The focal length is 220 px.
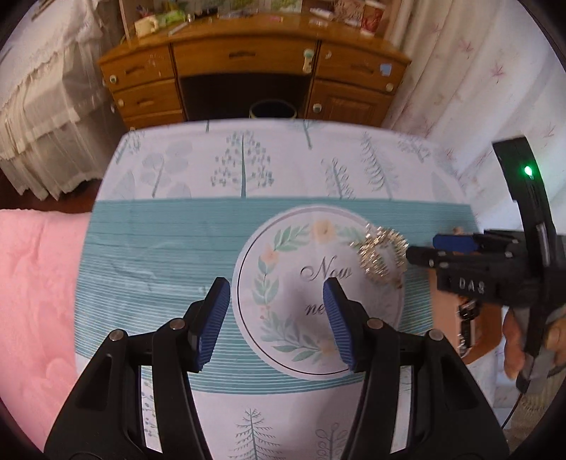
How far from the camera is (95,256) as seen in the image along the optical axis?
21.7cm

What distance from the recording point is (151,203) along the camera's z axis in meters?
0.258

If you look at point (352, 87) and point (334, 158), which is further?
point (352, 87)

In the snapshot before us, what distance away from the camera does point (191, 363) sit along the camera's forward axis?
64mm

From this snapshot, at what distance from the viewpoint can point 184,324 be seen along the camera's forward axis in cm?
7.5

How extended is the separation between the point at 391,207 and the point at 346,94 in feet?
2.073

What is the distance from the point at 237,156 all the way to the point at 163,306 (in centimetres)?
22.3

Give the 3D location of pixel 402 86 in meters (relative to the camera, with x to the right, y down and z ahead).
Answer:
(0.481, -0.530, 0.618)

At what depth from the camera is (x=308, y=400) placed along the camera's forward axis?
0.169m

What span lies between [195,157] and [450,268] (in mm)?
327

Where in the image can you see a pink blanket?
(35, 283)

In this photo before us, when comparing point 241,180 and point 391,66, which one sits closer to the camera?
point 241,180

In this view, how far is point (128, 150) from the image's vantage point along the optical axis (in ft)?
0.982

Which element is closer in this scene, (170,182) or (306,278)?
(306,278)

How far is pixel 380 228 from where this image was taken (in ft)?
0.851

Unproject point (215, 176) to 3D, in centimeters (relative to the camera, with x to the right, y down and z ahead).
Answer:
(-8.5, -6.3, 28.3)

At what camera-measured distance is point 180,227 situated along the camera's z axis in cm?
24.6

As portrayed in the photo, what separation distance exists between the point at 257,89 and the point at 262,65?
0.346ft

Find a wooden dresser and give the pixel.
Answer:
(248, 57)
